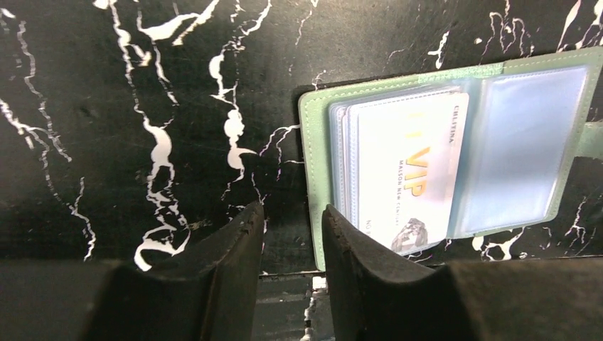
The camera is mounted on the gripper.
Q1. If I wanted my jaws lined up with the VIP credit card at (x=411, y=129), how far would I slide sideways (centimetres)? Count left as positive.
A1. -6.0

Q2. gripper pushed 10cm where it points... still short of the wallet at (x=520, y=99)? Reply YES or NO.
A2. NO

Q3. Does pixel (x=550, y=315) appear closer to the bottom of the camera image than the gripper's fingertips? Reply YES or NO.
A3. YES

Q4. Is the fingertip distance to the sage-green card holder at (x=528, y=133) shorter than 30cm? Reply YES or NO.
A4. YES

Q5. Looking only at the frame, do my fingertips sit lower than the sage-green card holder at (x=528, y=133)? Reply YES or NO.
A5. YES

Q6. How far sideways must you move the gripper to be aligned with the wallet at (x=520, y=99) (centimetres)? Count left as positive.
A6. -11.9

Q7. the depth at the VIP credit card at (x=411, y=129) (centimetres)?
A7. 15.3

